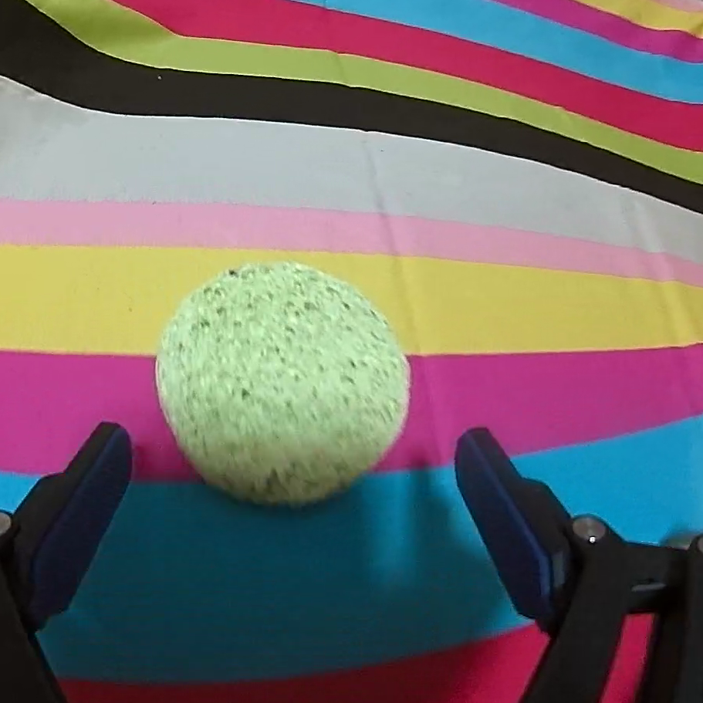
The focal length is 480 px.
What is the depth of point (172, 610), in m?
0.110
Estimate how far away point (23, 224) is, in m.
0.162
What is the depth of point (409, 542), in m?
0.132
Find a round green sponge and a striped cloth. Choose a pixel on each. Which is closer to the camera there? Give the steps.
Round green sponge: pixel (281, 386), depth ≈ 13.6 cm
Striped cloth: pixel (288, 189), depth ≈ 19.9 cm
Compare the depths: 13.6 < 19.9
Closer: round green sponge
